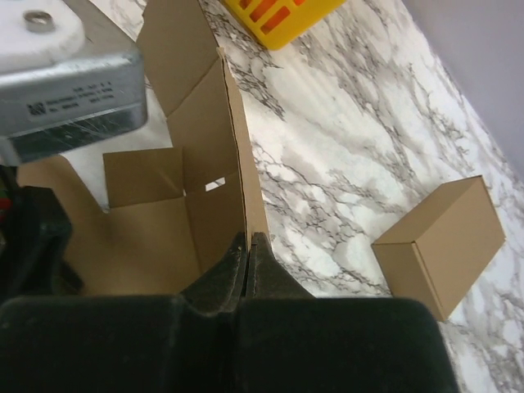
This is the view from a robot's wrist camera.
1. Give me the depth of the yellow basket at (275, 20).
0.281m
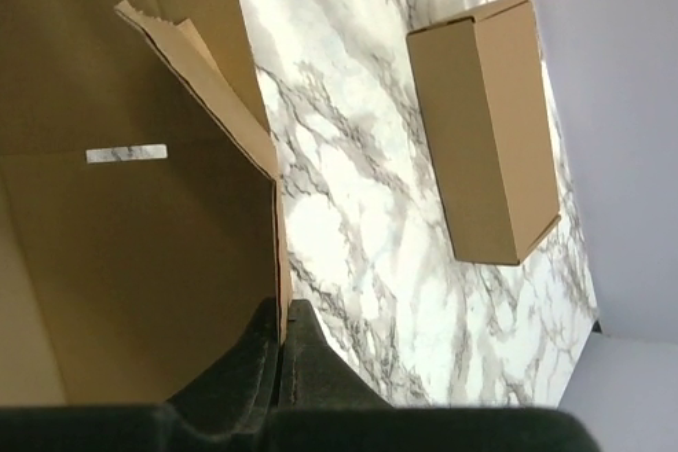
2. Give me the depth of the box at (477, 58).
0.348m
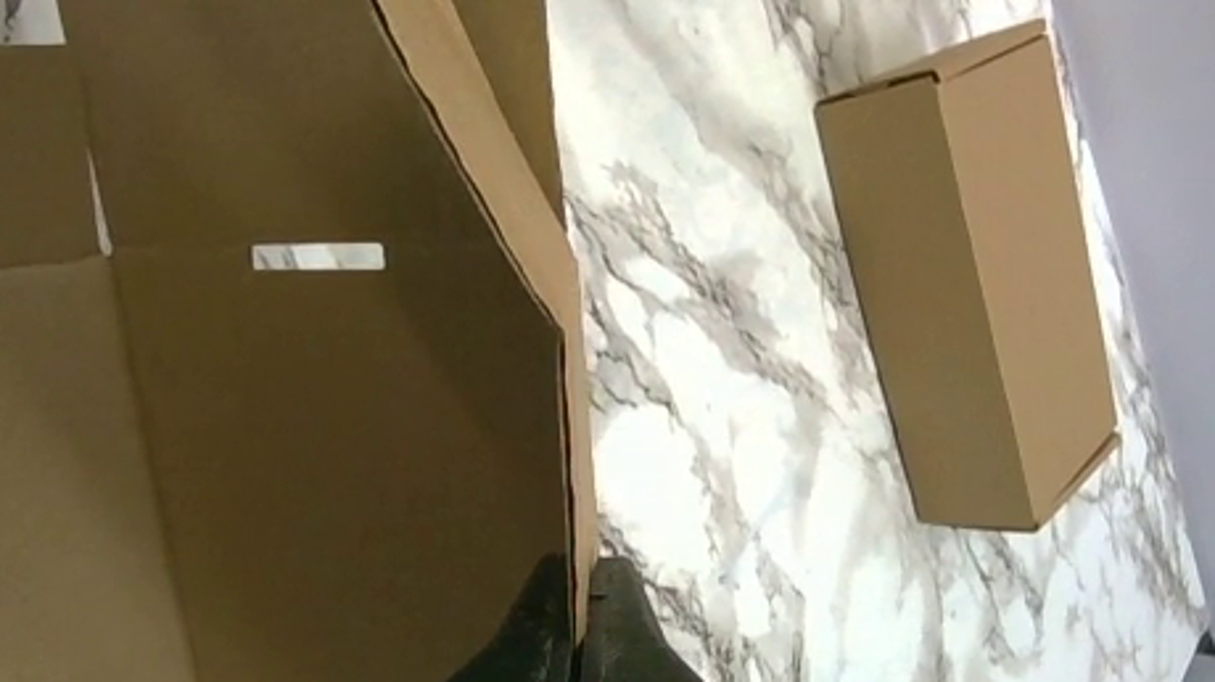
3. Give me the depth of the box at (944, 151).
0.361m
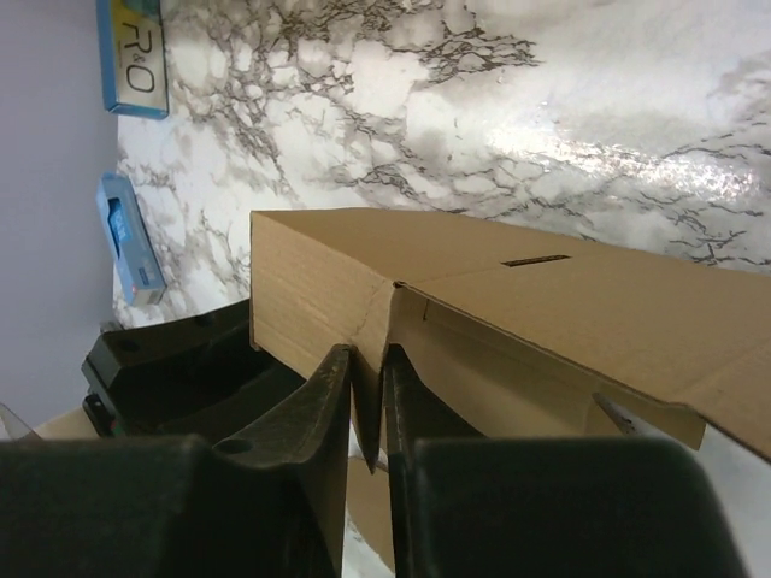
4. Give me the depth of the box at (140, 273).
0.512m
